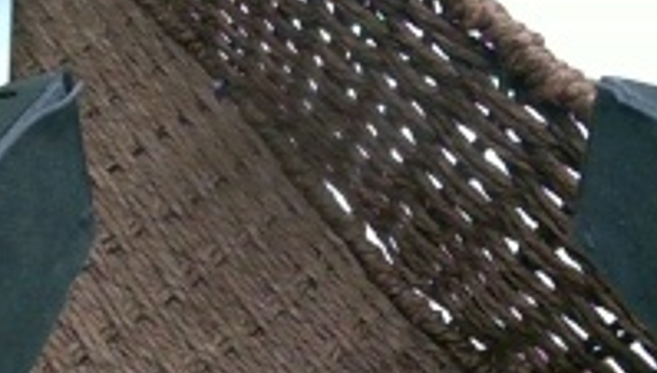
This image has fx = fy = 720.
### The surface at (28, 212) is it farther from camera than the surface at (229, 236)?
No.

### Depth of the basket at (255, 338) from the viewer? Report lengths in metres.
0.232m.

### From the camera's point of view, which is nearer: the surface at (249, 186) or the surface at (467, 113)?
The surface at (467, 113).

